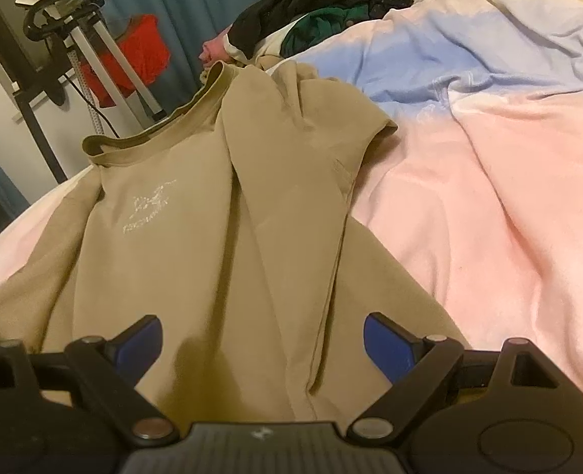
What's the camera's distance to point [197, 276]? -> Roughly 23.0 centimetres
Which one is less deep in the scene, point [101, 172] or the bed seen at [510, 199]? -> The bed seen at [510, 199]
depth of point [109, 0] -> Roughly 111.5 centimetres
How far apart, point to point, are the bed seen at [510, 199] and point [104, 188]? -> Roughly 42.9 centimetres
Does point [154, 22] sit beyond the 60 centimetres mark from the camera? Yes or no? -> Yes
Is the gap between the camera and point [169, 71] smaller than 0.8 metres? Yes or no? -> No
